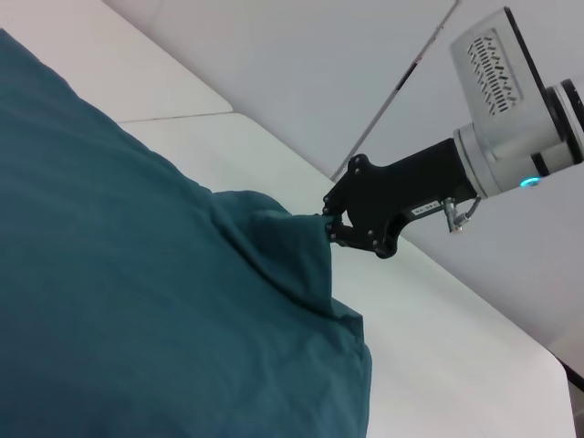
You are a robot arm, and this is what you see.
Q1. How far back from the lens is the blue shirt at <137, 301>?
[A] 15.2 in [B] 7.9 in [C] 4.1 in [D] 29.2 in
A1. [A]

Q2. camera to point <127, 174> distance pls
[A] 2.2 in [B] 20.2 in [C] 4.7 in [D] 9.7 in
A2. [B]

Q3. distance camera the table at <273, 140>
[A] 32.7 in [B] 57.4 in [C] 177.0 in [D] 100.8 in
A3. [A]

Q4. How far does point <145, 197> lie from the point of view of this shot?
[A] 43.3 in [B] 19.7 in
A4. [B]

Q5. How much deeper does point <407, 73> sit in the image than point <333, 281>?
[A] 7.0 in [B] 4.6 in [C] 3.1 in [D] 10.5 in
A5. [A]

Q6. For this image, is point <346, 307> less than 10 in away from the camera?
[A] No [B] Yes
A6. [A]

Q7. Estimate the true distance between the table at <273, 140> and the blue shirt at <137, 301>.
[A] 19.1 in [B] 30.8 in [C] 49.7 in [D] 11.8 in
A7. [A]

